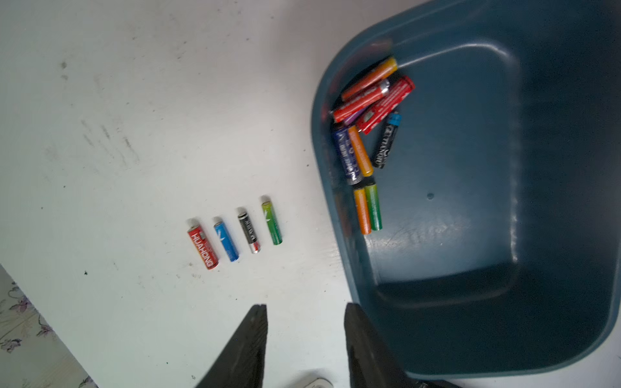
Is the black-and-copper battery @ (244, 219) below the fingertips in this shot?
No
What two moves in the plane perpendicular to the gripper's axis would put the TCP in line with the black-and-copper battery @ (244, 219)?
Left: 6.5 cm and down: 3.5 cm
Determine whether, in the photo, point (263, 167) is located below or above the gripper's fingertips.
Above
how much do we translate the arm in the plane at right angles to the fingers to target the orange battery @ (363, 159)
Right: 4.7 cm and up: 2.7 cm
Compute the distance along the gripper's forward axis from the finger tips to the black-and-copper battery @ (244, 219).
12.4 cm
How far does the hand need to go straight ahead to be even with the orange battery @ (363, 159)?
11.4 cm
